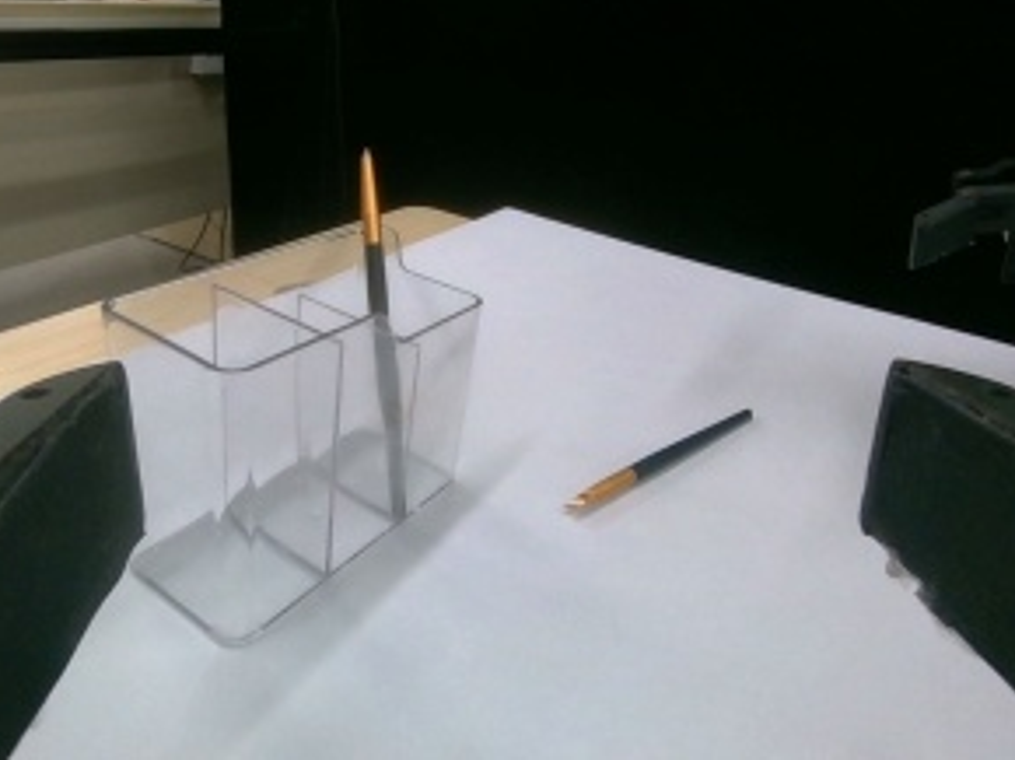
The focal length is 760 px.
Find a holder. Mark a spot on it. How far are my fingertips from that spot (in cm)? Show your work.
Where the fingertips would meet: at (489, 390), depth ≈ 11.4 cm
Holder: at (295, 390), depth ≈ 21.6 cm
Ahead = object depth - fingertip depth = 21.6 - 11.4 = 10.2 cm
Right of the fingertips ≈ -4.6 cm
Down from the fingertips ≈ 0.7 cm
Straight-line distance = sqrt(ahead^2 + right^2 + down^2) = sqrt(10.2^2 + (-4.6)^2 + 0.7^2) = 11.2 cm
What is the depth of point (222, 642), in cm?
24.0
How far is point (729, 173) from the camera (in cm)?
121.5
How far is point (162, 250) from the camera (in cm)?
220.2
